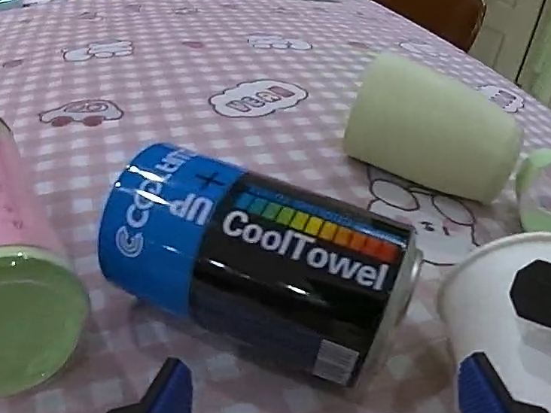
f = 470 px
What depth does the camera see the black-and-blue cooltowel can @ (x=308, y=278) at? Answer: It's roughly 14.6 centimetres from the lens.
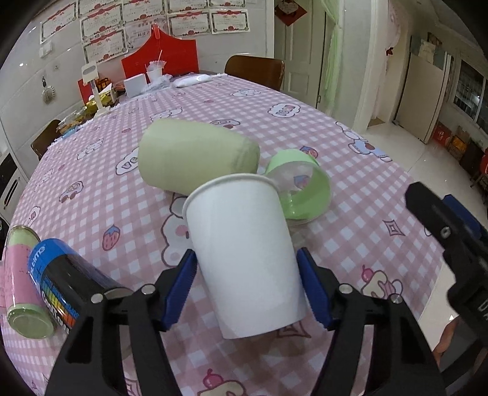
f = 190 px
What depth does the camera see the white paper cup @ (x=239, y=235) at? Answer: It's roughly 9.7 centimetres from the lens.
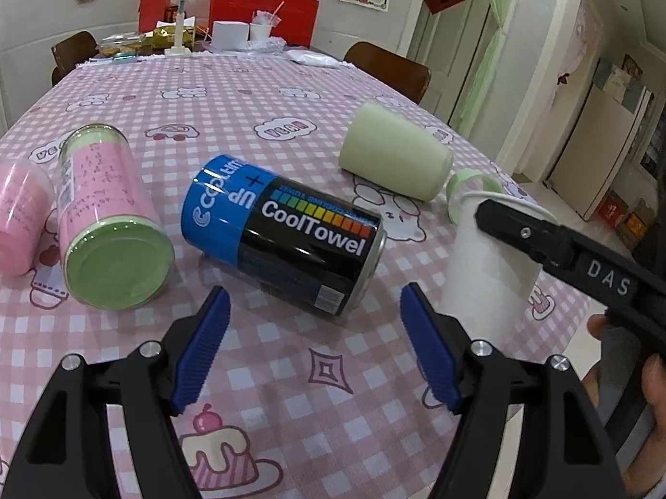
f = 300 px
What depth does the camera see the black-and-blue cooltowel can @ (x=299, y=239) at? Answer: It's roughly 14.9 centimetres from the lens.
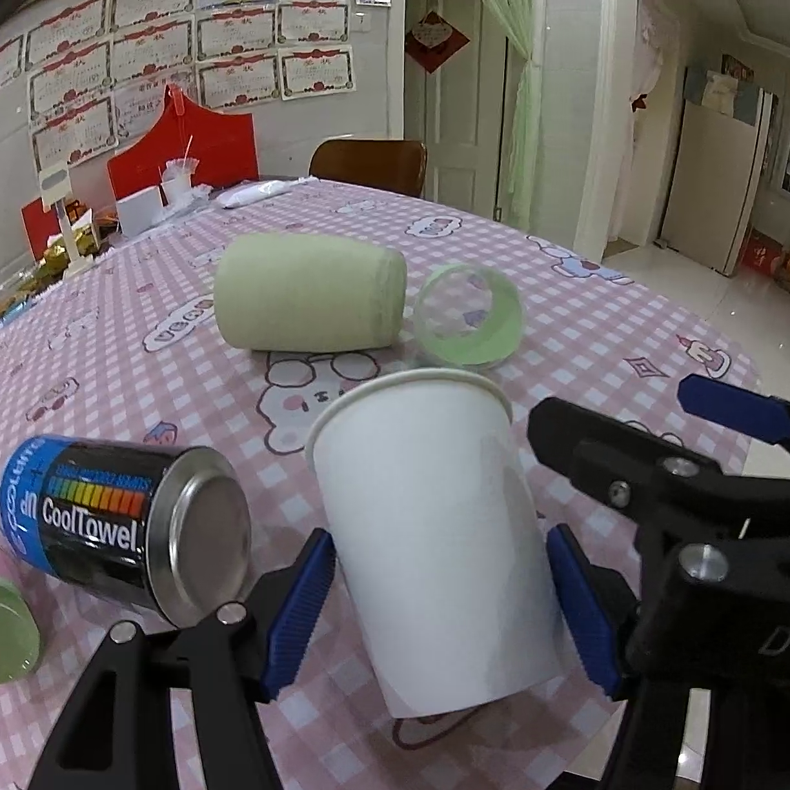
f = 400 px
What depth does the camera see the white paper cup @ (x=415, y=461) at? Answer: It's roughly 9.9 centimetres from the lens.
